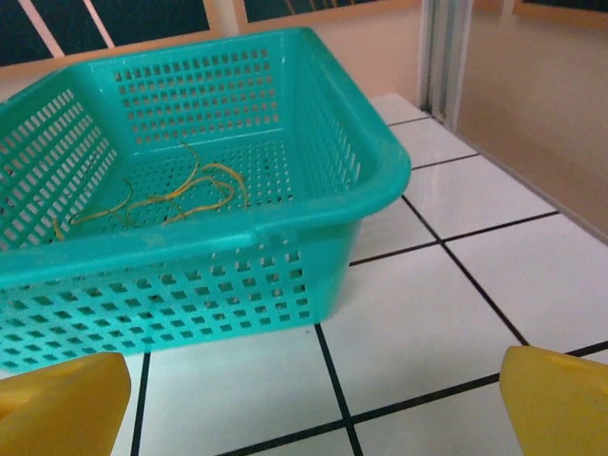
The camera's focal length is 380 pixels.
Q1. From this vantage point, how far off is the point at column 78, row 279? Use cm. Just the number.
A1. 14.4

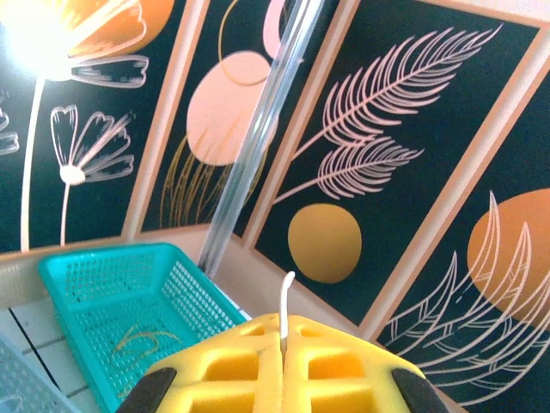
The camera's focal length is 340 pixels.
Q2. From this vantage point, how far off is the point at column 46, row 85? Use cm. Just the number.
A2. 43.9

